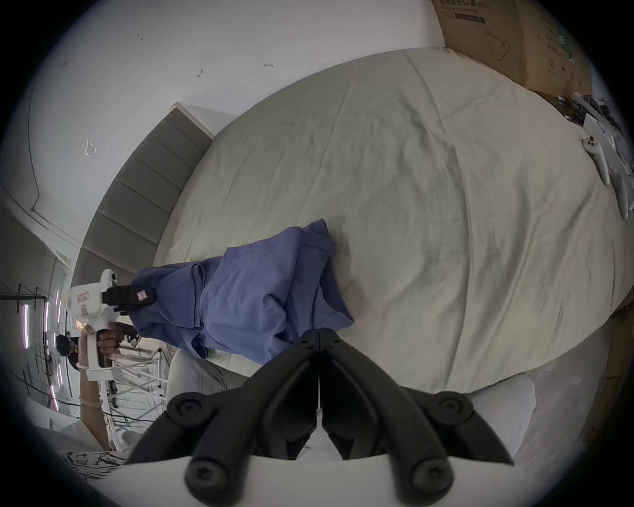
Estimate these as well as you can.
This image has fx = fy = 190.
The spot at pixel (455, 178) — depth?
7.3 in

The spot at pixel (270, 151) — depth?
16.3 in

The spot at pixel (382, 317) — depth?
6.9 in

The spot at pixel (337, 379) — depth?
2.9 in

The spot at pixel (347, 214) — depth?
9.4 in

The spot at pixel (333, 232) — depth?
9.4 in

